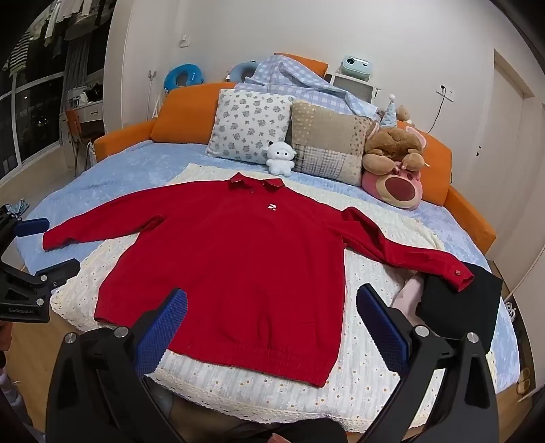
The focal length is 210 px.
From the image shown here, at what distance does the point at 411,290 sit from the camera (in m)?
0.395

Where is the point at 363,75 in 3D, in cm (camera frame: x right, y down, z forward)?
(55.3, -92.4, 94.8)

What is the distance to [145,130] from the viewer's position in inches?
42.99

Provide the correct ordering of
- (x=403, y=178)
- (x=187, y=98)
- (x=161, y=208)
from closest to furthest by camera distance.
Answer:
(x=161, y=208), (x=403, y=178), (x=187, y=98)

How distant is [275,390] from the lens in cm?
26.0

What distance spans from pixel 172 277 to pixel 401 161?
1062 mm

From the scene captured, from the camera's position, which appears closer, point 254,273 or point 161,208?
point 254,273

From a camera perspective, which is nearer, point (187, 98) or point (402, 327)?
point (402, 327)

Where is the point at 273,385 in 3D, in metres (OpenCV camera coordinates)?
(0.001, 0.255, 0.267)

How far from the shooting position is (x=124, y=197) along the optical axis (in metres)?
0.610

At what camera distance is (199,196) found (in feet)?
2.250

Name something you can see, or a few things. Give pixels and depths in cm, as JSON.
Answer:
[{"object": "small white logo", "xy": [271, 205], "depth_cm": 66.9}]

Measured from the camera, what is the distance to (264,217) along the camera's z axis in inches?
23.66

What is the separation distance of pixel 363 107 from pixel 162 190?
1091 mm

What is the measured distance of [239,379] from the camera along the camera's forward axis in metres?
0.268

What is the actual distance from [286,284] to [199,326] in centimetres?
19.3

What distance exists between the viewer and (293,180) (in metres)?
0.943

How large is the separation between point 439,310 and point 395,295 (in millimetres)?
135
